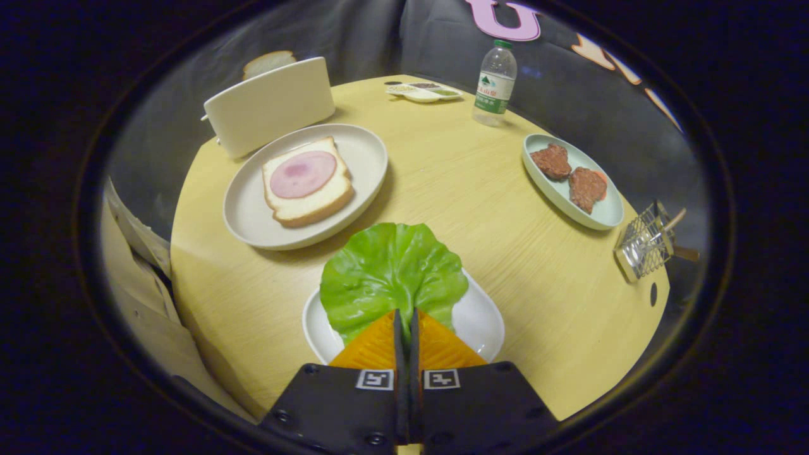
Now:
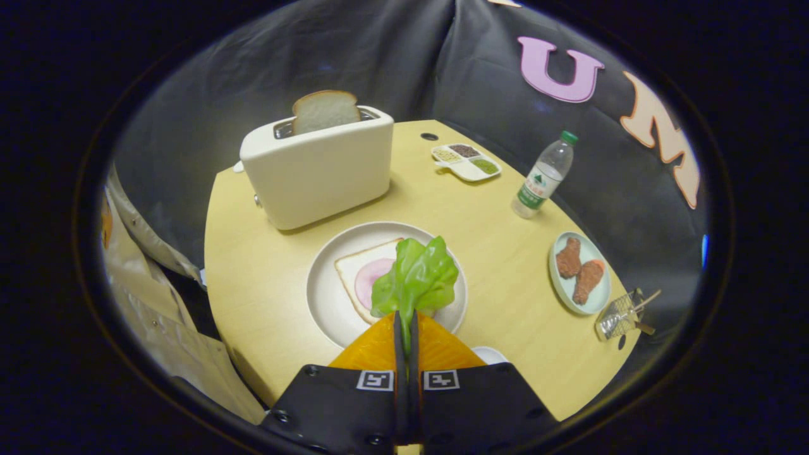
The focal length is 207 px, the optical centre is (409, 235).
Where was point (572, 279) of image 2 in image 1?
[564, 183]
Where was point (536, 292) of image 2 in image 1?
[510, 188]
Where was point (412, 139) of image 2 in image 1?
[374, 86]
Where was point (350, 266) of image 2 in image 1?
[278, 165]
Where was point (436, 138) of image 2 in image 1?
[400, 83]
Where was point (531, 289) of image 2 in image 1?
[502, 183]
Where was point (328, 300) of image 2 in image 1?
[256, 199]
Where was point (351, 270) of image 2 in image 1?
[278, 168]
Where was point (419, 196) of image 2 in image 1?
[368, 117]
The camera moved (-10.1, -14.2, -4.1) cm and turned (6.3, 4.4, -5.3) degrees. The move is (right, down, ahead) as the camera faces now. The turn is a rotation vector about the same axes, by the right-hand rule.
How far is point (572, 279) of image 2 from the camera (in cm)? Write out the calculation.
Match in image 1: (564, 183)
Lens distortion: too large to triangulate
Estimated depth: about 31.2 cm
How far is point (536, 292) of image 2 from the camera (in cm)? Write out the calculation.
Match in image 1: (510, 188)
Lens distortion: too large to triangulate
Estimated depth: about 29.3 cm
